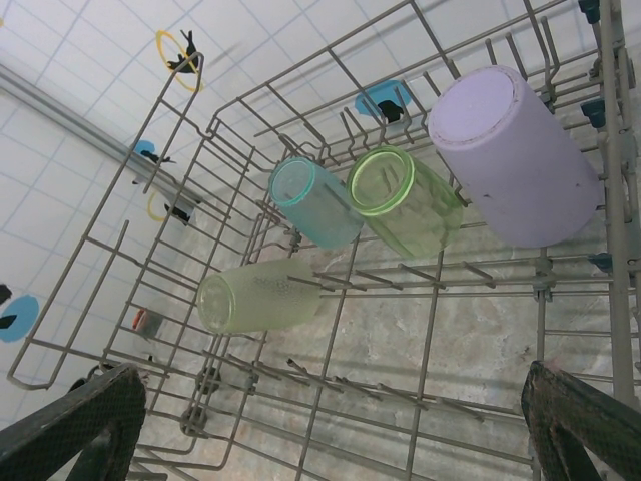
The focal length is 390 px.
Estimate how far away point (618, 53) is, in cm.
29.3
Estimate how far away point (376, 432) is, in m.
0.361
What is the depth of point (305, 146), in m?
0.698
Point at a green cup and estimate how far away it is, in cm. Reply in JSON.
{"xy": [406, 202], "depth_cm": 31.2}
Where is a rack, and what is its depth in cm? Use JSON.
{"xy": [263, 418], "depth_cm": 45.7}
